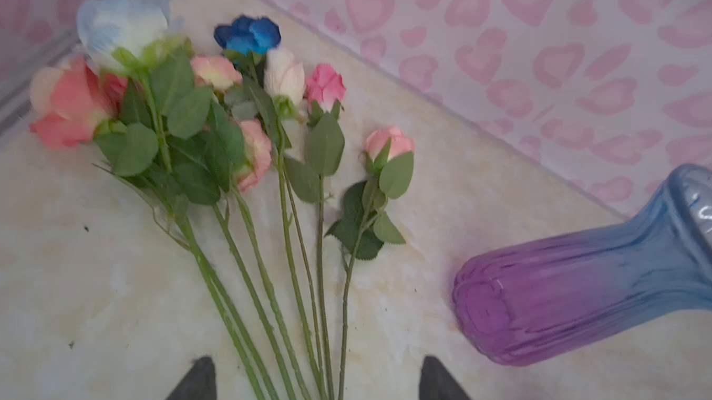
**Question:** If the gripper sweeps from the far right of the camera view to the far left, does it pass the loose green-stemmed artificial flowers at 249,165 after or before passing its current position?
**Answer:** after

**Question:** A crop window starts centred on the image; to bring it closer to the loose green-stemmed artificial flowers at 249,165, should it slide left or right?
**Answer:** left

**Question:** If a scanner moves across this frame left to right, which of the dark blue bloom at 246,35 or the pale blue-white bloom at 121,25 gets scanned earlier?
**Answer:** the pale blue-white bloom

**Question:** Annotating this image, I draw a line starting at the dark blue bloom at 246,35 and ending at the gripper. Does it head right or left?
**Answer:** right

